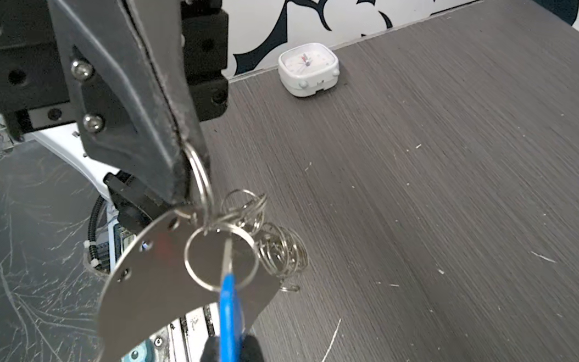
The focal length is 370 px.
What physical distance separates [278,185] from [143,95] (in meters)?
0.45

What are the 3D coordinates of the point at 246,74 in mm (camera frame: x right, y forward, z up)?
(-94, 750, 210)

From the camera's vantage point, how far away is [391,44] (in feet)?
2.31

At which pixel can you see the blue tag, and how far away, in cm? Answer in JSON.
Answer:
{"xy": [229, 323], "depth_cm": 8.3}

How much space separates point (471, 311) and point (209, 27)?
42.3cm

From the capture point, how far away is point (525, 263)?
485mm

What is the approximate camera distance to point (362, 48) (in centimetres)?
70.0

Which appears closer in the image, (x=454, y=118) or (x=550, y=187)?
(x=550, y=187)

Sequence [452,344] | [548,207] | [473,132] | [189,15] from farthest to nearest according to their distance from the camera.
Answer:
[473,132] → [548,207] → [452,344] → [189,15]

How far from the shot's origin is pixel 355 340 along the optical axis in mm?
434

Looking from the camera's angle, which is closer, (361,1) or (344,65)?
(344,65)

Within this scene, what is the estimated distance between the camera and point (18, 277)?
1.498 feet

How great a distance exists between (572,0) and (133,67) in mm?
881

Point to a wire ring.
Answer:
(197, 167)

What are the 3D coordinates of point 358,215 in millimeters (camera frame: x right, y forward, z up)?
(87, 516, -40)

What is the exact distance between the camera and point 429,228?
507 mm

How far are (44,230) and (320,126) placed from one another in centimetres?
44.1

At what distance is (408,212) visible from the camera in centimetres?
51.8

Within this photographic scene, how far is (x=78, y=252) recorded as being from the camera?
0.48m

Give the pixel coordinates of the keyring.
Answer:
(250, 241)
